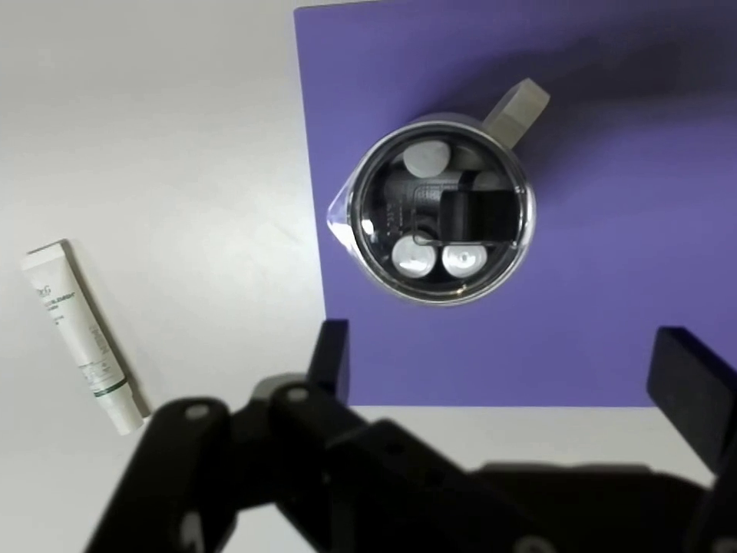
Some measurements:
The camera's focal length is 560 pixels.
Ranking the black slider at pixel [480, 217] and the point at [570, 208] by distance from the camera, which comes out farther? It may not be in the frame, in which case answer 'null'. the point at [570, 208]
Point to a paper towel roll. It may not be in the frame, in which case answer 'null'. null
